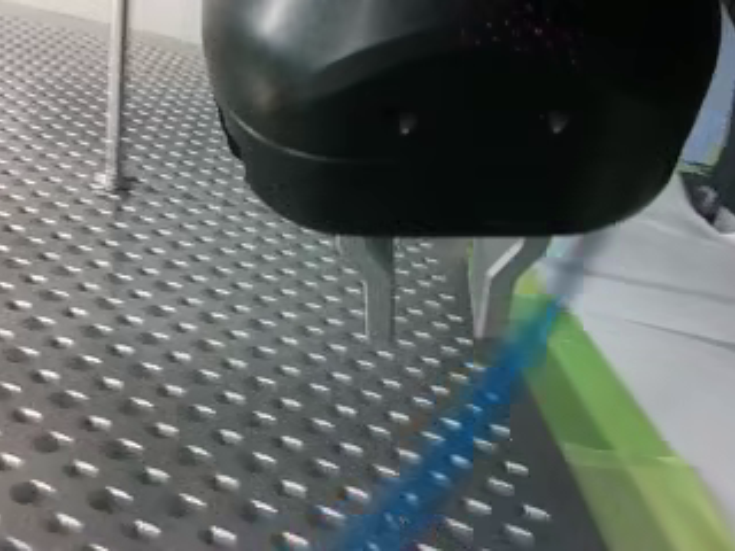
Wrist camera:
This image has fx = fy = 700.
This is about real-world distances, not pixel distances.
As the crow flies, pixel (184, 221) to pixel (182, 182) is 53 millimetres.
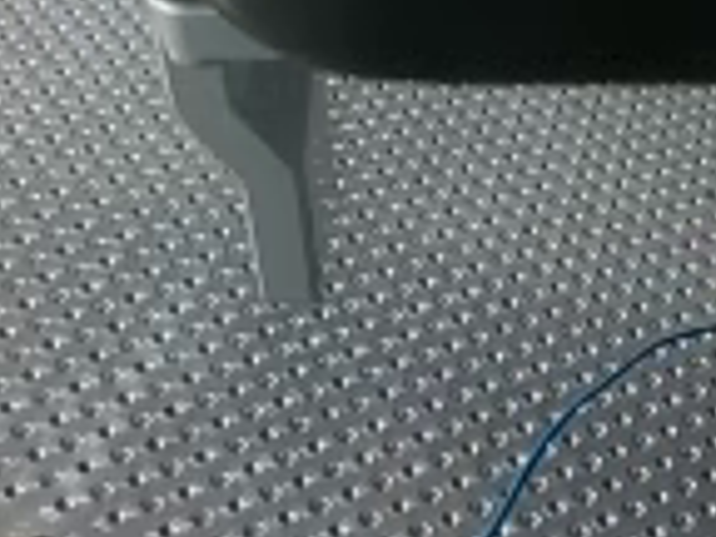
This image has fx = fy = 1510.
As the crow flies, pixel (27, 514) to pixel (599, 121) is 403 millimetres.
